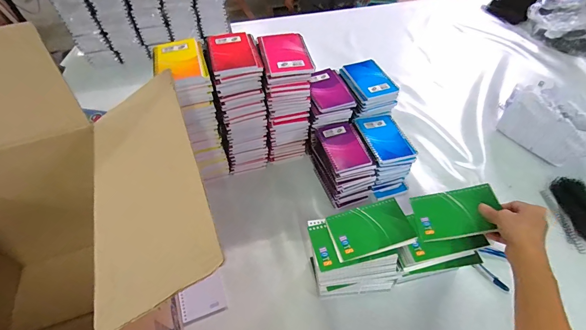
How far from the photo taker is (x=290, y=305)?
587 mm

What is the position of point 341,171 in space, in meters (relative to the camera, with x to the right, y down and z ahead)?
(0.102, 0.014, 0.649)

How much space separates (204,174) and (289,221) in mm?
226

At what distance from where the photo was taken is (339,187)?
2.203 ft

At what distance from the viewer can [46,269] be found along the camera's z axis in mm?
644

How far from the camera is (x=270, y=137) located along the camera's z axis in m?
0.732

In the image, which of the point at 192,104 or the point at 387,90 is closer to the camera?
the point at 192,104

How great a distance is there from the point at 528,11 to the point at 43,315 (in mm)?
1791

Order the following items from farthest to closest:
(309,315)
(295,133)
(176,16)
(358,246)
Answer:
(176,16), (295,133), (309,315), (358,246)

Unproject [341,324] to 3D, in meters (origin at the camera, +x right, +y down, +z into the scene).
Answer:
(0.087, 0.289, 0.557)

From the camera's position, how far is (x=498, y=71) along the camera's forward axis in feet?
3.482

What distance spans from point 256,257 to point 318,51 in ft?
2.521

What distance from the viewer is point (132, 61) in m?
1.124

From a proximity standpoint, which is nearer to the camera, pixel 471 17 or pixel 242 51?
pixel 242 51

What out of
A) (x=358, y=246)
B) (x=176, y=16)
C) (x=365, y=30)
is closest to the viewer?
(x=358, y=246)

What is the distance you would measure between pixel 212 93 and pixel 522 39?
1.291 m

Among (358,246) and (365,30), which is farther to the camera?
(365,30)

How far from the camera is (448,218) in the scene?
516 mm

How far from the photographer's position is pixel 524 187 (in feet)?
2.461

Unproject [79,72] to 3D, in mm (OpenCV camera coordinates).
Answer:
(-766, -332, 1106)

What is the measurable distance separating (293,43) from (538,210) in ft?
1.675

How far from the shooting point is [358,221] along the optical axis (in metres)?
0.521

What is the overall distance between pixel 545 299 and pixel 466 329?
0.794 feet
